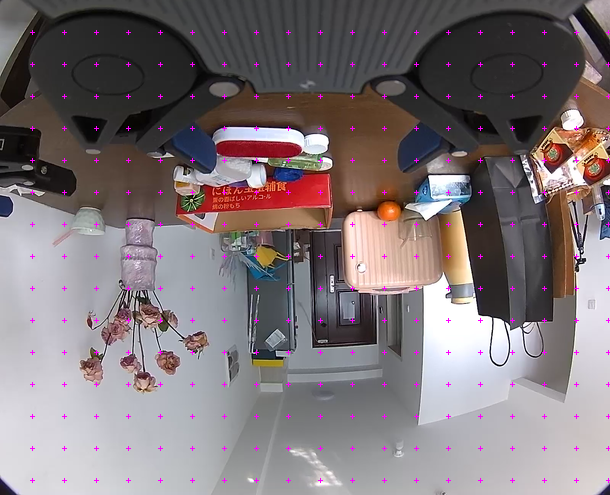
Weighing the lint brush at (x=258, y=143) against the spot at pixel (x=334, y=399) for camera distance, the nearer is the lint brush at (x=258, y=143).
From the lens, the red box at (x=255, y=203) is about 0.56 meters away.
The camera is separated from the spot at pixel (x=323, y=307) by 5.14 meters.
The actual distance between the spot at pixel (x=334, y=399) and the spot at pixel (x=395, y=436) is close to 1.41 meters.
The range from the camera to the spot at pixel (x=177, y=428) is 1.28 meters.
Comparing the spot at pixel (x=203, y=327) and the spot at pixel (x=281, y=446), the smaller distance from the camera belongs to the spot at pixel (x=203, y=327).
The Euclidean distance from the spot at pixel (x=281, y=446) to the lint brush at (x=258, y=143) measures 3.10 meters.
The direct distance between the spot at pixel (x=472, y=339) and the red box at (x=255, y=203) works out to 3.25 meters.
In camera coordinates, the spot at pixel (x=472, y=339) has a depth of 2.77 meters.
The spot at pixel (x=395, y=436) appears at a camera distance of 2.49 meters.
